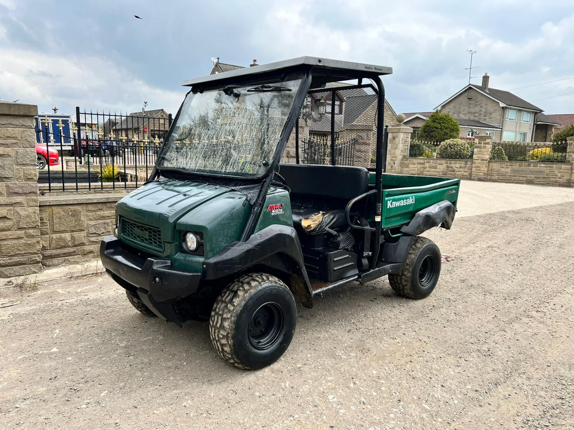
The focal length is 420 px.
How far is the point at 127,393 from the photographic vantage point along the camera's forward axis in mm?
3059

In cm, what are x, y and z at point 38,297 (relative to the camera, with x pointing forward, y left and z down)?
(489, 289, 96)

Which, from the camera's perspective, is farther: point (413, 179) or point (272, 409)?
point (413, 179)

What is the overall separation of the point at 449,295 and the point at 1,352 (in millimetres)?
4770

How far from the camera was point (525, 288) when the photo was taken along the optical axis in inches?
214

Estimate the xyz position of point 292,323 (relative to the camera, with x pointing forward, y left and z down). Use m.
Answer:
(3.49, -0.05, 0.90)

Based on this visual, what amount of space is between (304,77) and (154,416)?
2722 mm

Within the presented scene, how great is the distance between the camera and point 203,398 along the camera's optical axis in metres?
3.01

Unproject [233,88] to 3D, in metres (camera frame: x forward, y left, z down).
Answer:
(3.78, 0.48, -1.14)

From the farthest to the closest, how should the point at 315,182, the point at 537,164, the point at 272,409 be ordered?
the point at 537,164
the point at 315,182
the point at 272,409

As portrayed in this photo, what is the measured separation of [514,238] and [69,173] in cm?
952

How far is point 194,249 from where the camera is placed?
9.95 feet

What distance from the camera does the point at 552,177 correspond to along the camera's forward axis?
18.5 m

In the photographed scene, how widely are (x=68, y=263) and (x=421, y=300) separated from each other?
15.7 ft

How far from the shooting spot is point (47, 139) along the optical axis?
591cm

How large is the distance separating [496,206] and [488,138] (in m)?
8.73

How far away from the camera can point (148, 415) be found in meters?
2.82

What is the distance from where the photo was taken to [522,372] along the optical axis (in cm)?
341

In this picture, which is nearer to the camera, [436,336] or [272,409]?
[272,409]

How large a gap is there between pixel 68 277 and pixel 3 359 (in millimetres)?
2079

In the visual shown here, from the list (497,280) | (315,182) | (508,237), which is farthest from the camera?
(508,237)

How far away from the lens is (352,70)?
3.74 meters

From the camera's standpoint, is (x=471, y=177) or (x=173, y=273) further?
(x=471, y=177)
